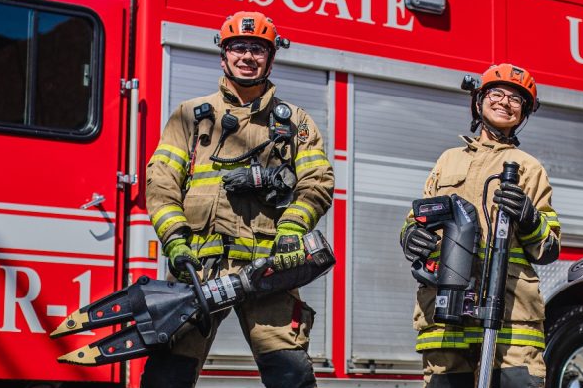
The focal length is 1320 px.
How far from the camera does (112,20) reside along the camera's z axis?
693 centimetres

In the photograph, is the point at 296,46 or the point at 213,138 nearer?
the point at 213,138

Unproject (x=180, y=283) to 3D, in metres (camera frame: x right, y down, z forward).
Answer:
(-0.44, 0.35, 5.28)

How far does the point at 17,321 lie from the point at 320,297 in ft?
5.58

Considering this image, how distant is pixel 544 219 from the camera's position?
5200 mm

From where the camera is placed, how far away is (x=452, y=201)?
5.15m

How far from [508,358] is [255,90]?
1.55 m

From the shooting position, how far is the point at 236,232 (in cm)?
531

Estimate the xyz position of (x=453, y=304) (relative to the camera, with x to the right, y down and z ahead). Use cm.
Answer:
(62, 42, 501)

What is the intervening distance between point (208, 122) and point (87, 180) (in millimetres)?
1492

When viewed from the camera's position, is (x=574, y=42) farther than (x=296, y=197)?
Yes

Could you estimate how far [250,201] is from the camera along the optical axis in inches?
211

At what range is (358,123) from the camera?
7.59 metres

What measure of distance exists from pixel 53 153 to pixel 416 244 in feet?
7.65

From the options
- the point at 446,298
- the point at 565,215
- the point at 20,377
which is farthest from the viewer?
the point at 565,215

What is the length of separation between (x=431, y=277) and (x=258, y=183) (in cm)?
77

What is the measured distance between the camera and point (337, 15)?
24.6 ft

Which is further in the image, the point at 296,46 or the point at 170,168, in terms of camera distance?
the point at 296,46

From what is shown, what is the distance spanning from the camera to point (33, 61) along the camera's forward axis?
22.3ft

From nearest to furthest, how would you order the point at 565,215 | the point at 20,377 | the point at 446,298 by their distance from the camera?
the point at 446,298, the point at 20,377, the point at 565,215

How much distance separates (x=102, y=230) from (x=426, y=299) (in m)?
2.10

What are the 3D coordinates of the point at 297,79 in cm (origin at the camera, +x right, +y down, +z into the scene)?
(3, -64, 740)

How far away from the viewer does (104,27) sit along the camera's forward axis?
6.91 metres
